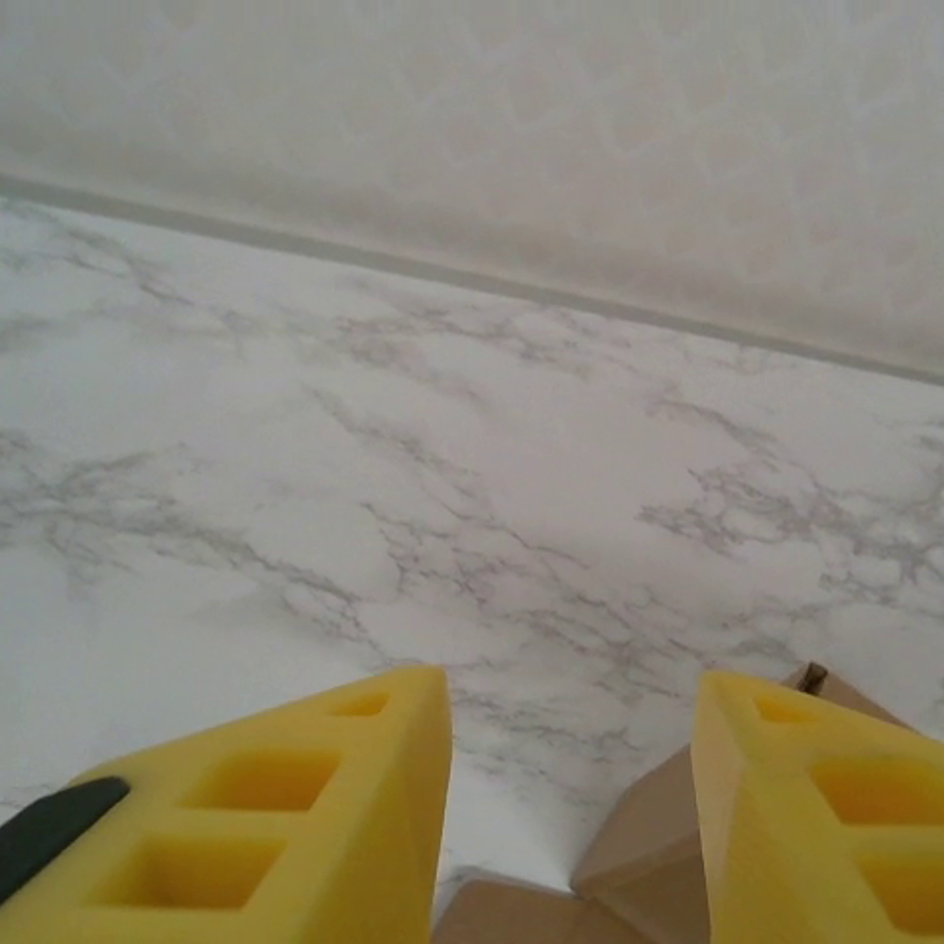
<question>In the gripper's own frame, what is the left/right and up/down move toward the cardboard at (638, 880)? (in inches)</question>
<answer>Right 0.9 inches, down 7.5 inches.</answer>
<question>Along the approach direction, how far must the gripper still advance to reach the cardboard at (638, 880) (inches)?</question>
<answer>3.8 inches.</answer>
